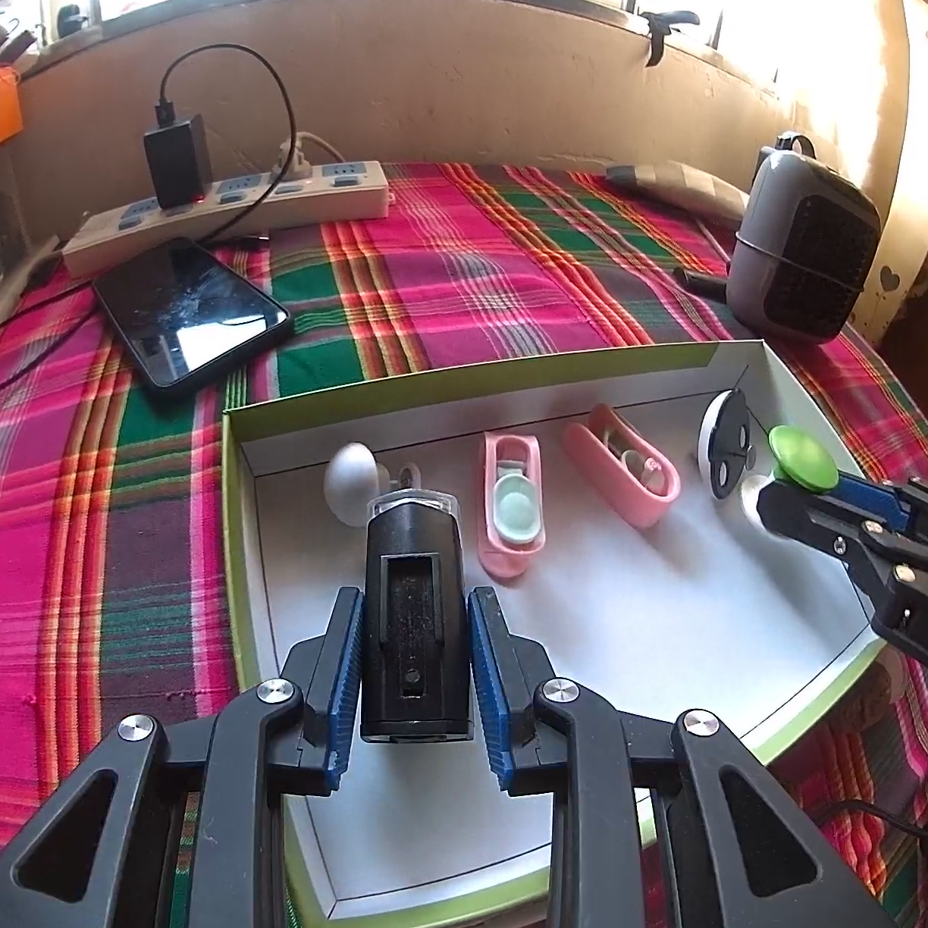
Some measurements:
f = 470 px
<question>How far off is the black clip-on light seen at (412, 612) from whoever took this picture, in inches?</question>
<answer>4 in</answer>
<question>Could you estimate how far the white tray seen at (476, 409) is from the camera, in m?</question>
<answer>0.17 m</answer>
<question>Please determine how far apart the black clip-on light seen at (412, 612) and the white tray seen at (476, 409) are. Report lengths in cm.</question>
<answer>8 cm</answer>
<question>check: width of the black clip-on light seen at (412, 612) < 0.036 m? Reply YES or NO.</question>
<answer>YES</answer>
